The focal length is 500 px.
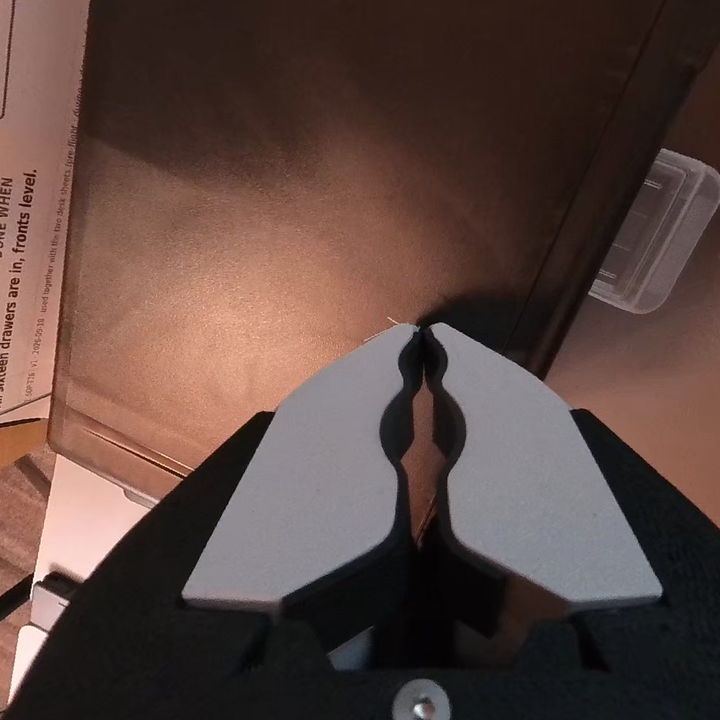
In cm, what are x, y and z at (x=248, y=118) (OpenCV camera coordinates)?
(-2.9, -6.7, 14.7)

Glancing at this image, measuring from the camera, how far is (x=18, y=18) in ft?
0.612

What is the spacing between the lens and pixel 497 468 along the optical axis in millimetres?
80

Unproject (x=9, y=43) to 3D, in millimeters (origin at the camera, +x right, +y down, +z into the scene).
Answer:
(-114, -106, 188)

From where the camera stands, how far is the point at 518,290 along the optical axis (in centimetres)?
13.2

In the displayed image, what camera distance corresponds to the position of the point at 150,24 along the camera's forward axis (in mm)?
150

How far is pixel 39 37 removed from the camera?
0.193m

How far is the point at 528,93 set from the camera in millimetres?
119

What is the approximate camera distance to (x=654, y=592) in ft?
0.192

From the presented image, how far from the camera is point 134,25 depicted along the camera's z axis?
15.2 cm

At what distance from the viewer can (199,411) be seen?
0.182 metres

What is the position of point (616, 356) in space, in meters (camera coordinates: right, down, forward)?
(0.180, -0.002, 0.323)

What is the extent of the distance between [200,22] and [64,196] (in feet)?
0.384

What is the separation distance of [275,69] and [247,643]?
137 millimetres
